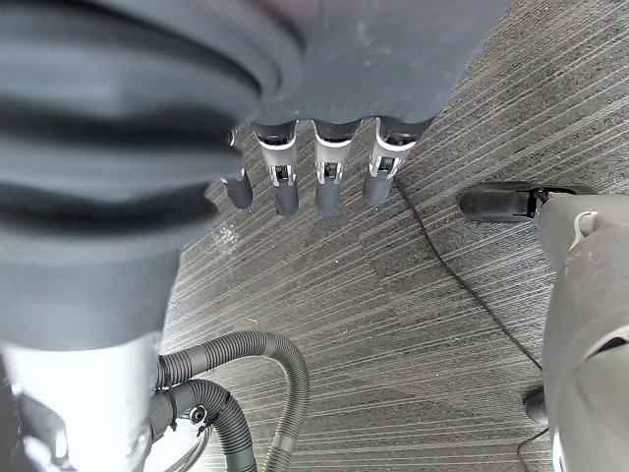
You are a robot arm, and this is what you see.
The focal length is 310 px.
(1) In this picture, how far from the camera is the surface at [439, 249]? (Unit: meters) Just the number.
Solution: 0.615
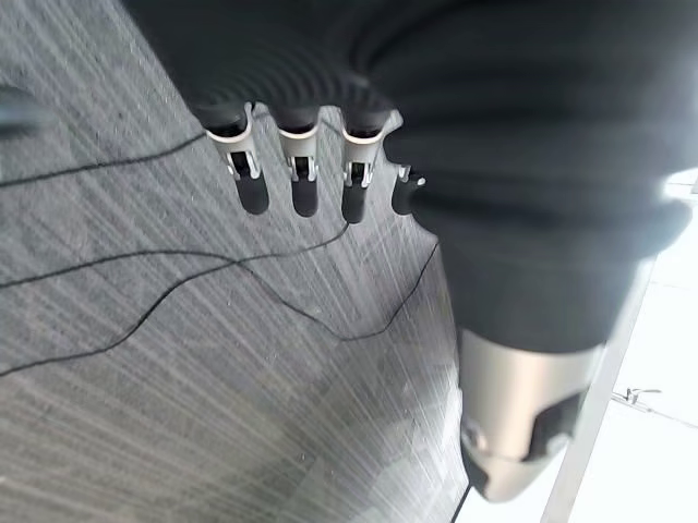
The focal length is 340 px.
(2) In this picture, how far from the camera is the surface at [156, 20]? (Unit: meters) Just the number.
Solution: 0.062
